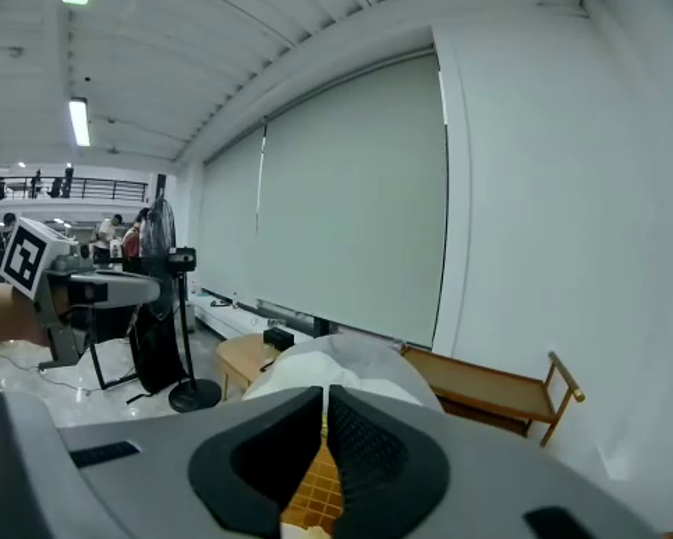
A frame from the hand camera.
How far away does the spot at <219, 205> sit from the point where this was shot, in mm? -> 2458
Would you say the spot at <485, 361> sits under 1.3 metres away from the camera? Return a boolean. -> True
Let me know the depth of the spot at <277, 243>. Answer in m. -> 1.761
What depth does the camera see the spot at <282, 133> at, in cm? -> 170.7
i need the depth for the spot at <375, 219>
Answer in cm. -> 123.5
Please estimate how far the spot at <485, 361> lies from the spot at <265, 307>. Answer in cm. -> 181.5
